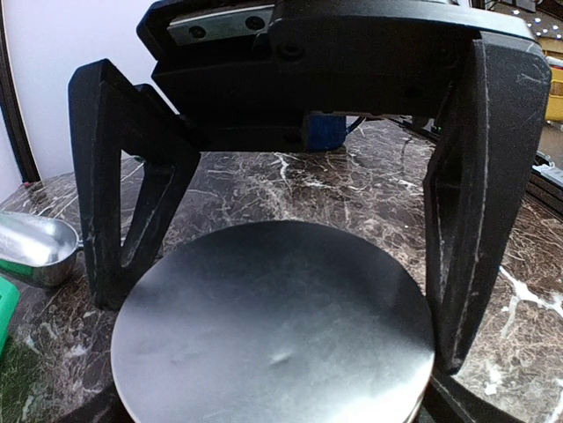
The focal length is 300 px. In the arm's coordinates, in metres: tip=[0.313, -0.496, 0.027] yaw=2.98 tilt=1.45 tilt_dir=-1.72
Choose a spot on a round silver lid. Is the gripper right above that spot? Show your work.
Round silver lid: at (268, 322)
Spot straight below the gripper: (281, 372)
Offset right in the picture ≈ 0.000 m
Offset up in the picture ≈ -0.007 m, ignoring height (the point only appears above the landing spot because of the viewpoint)
Picture right, in the arm's axes = (cos(yaw), sin(yaw)) = (cos(2.98), sin(2.98)) = (-0.987, 0.161)
Picture up, in the arm's axes = (-sin(yaw), cos(yaw)) = (-0.161, -0.987)
Move = offset right × picture right + offset up × picture up = 0.000 × (-0.987, 0.161) + (-0.007) × (-0.161, -0.987) = (0.001, 0.007) m
New position = tip + move = (0.313, -0.496) + (0.001, 0.007) = (0.314, -0.489) m
Length of the move = √(0.001² + 0.007²) = 0.007 m
Lined up (within 0.02 m)? 0.007 < 0.02, so yes
